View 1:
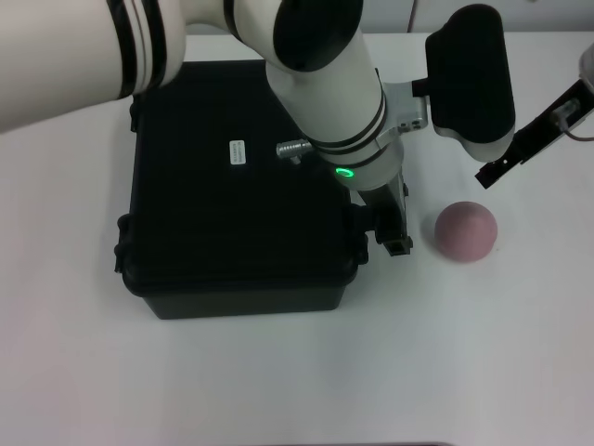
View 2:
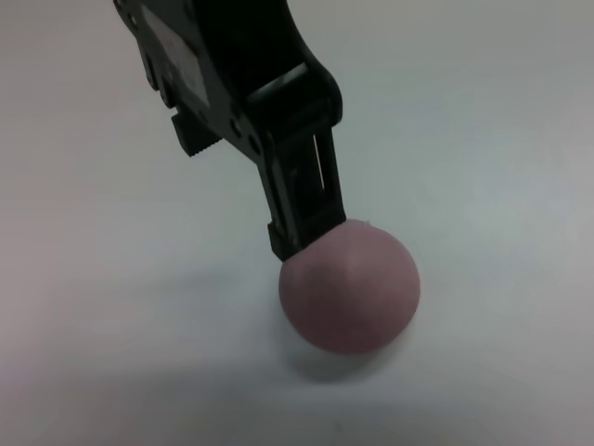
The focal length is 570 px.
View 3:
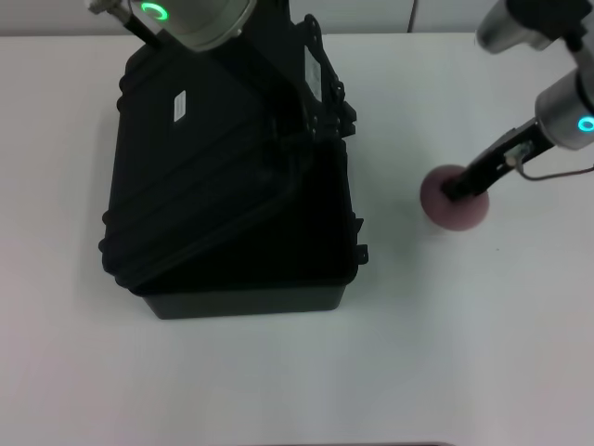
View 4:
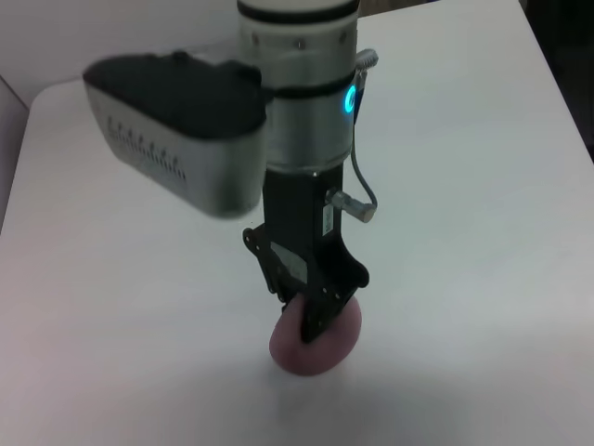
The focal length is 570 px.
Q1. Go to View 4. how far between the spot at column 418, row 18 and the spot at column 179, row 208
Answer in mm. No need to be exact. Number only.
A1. 318

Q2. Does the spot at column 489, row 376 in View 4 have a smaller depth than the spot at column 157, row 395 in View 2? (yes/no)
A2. no

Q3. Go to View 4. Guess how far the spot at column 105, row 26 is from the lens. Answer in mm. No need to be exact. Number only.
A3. 689

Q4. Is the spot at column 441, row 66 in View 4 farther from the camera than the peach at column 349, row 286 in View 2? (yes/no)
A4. yes

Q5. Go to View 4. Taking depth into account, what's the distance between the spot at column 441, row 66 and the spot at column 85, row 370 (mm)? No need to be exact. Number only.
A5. 438

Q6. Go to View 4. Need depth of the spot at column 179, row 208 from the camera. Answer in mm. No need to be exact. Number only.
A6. 541

